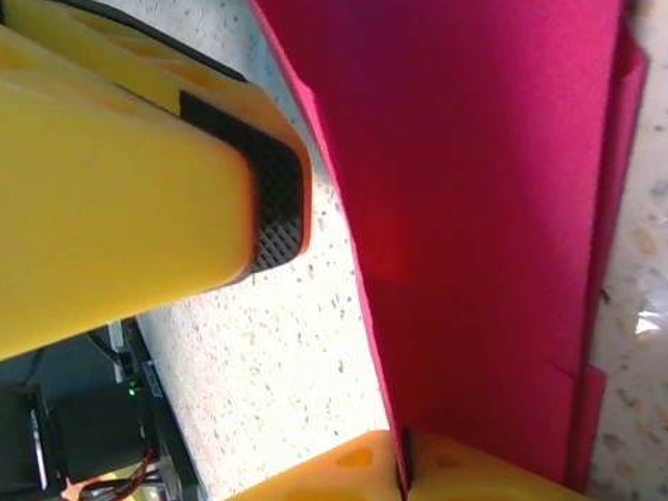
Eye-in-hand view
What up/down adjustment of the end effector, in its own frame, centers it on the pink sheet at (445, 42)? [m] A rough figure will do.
It's 0.06 m up.
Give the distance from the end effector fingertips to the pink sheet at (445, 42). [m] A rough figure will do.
It's 0.07 m.
